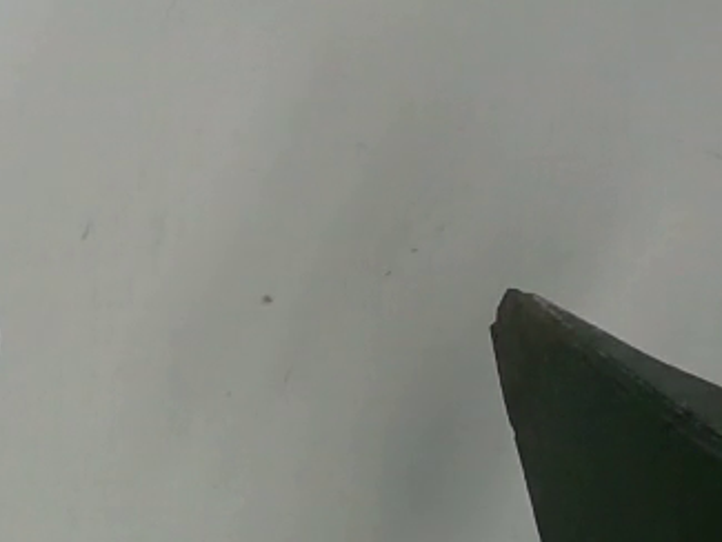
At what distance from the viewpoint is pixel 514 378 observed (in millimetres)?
147

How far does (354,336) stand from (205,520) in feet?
0.34

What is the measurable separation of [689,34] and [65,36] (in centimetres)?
31.9

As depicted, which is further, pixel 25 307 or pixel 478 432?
pixel 25 307

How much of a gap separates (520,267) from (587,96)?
85 millimetres

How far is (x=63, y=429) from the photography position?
401 millimetres

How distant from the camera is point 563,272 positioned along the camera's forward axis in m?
0.38

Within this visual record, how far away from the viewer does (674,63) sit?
39.8 cm

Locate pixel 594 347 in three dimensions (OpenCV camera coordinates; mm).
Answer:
(30, 10, 119)

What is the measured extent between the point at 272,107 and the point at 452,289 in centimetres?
12.9

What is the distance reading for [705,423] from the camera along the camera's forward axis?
0.10 metres

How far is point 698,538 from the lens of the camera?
89mm

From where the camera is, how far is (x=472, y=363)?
378 mm

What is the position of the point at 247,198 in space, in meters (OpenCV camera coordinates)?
(-0.055, -0.035, 0.418)

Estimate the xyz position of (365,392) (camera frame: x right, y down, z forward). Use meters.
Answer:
(0.001, 0.052, 0.382)

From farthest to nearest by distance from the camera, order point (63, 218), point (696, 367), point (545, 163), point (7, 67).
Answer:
point (7, 67) → point (63, 218) → point (545, 163) → point (696, 367)

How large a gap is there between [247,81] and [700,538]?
379mm

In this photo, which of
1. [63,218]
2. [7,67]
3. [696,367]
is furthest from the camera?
[7,67]

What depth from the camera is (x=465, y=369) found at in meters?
0.38

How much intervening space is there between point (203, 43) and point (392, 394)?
0.684 ft

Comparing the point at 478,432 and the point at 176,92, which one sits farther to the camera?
the point at 176,92

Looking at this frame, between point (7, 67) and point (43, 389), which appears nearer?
point (43, 389)

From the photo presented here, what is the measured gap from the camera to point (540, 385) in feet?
0.44
